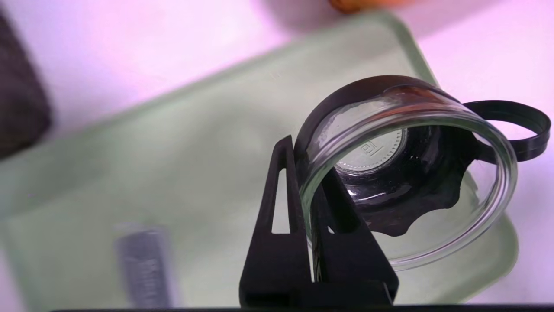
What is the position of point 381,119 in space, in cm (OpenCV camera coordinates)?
(3.4, -1.3, 9.1)

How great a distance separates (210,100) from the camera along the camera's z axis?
245mm

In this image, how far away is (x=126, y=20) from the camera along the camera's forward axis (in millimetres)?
253

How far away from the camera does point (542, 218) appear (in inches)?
10.25

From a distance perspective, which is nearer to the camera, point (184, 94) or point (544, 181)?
point (184, 94)

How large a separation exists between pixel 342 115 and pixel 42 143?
0.795ft

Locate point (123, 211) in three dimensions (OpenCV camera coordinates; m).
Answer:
(-0.126, 0.044, 0.227)

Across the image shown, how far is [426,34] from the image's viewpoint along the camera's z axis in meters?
0.28

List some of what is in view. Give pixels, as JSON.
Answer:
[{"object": "glass cup", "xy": [407, 169]}, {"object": "dark basket", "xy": [19, 108]}]

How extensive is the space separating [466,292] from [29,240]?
369 mm

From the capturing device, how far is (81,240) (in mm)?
221

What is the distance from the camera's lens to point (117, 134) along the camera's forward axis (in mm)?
234

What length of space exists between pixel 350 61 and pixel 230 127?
0.421 feet

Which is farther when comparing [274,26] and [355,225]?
[274,26]

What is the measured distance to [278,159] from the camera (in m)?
0.10

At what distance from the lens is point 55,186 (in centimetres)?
22.4

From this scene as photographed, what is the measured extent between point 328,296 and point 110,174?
233 mm

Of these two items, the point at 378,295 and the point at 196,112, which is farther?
the point at 196,112
